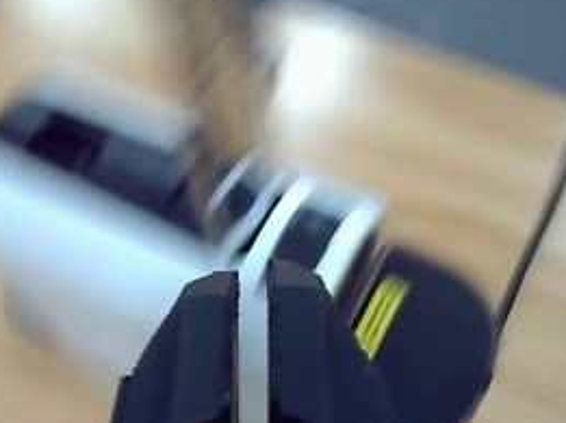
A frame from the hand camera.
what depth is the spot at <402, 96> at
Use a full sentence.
The spot at <402, 96> lies at roughly 61.7 cm from the camera.
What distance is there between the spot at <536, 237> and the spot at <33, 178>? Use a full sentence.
The segment joining the spot at <536, 237> and the spot at <33, 178> has a length of 39.5 cm.
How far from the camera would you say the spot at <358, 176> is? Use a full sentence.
By my estimate, the spot at <358, 176> is 56.7 cm from the camera.
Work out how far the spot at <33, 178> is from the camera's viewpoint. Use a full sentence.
The distance between the lens and the spot at <33, 178> is 29.5 cm.
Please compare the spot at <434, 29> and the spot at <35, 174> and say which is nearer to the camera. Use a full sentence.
For the spot at <434, 29> versus the spot at <35, 174>, closer to the camera is the spot at <35, 174>.
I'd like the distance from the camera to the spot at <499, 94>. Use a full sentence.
The depth of the spot at <499, 94> is 61.5 cm.
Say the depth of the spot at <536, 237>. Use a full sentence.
Looking through the camera, the spot at <536, 237> is about 52.9 cm away.
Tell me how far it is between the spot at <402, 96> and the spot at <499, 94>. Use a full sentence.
The straight-line distance between the spot at <402, 96> and the spot at <499, 94> is 8.7 cm.
